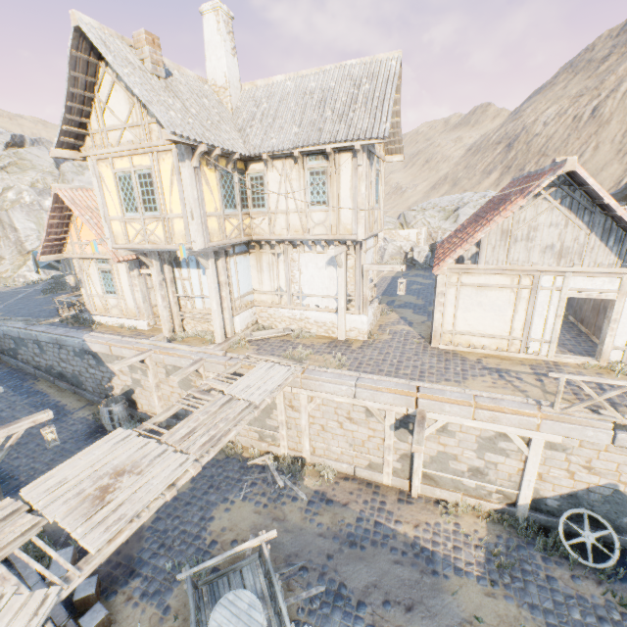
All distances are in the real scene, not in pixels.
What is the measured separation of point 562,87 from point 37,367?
9761 cm

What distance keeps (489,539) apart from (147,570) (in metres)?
8.74

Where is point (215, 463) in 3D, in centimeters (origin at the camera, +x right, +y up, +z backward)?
(-346, -528, -1102)

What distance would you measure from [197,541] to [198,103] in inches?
530

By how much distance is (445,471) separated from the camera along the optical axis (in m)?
9.14

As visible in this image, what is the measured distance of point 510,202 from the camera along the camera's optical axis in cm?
955

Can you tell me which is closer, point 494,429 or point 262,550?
point 262,550

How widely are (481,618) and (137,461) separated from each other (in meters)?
7.86

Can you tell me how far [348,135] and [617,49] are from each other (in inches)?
3476

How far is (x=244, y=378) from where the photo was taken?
9.55 m

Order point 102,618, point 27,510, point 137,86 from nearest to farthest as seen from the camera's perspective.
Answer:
point 27,510
point 102,618
point 137,86

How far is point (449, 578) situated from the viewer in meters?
7.37

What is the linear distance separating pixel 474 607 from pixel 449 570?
786 millimetres

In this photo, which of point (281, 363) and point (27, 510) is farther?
point (281, 363)

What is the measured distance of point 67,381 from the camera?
599 inches

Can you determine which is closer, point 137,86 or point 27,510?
point 27,510

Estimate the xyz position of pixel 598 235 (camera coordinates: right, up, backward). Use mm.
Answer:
(8085, 2213, -8906)

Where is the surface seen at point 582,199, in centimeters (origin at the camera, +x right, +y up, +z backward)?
(755, 321, -880)

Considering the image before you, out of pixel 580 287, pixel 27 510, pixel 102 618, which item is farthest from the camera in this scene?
pixel 580 287

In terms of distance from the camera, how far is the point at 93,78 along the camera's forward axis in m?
9.21

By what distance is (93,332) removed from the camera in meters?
14.4

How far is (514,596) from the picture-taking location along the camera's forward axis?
22.9ft

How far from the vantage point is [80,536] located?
501 cm
